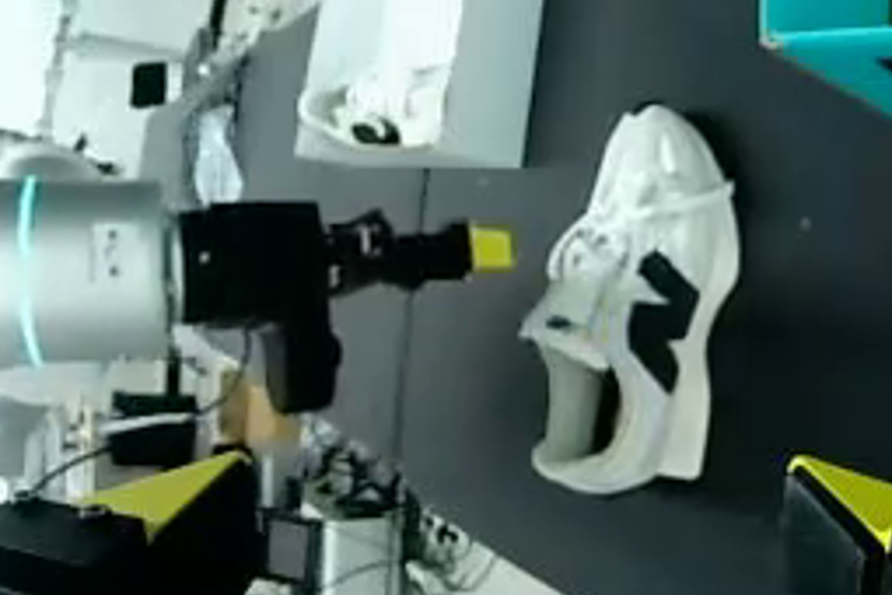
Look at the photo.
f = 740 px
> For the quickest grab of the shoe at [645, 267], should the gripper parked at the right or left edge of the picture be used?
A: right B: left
A: right
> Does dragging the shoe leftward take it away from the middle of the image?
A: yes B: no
B: no
